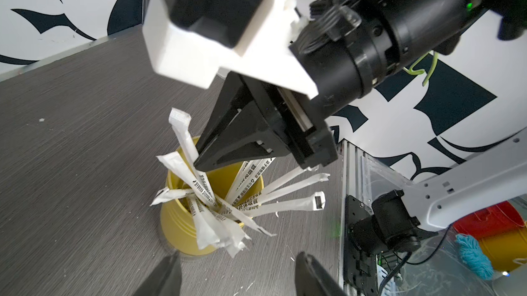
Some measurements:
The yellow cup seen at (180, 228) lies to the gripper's left.
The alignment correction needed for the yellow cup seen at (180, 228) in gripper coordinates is 6.2 centimeters left and 9.8 centimeters down.
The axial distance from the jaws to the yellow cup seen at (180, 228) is 11.4 centimeters.
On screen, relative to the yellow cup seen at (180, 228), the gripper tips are lower.
